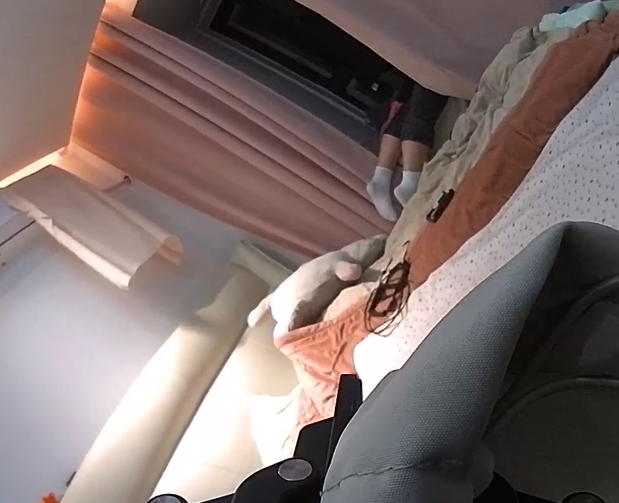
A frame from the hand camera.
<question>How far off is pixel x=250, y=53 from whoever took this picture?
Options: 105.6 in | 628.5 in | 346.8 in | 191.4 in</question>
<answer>105.6 in</answer>
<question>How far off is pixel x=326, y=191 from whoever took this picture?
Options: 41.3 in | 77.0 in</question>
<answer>77.0 in</answer>
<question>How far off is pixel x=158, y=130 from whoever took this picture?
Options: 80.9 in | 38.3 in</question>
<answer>80.9 in</answer>
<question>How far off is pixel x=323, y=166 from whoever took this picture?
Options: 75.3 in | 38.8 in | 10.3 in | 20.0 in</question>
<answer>75.3 in</answer>
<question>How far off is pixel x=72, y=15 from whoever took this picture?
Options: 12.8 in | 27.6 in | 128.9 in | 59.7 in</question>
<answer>59.7 in</answer>
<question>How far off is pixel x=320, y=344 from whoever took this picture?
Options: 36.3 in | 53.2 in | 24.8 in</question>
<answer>53.2 in</answer>
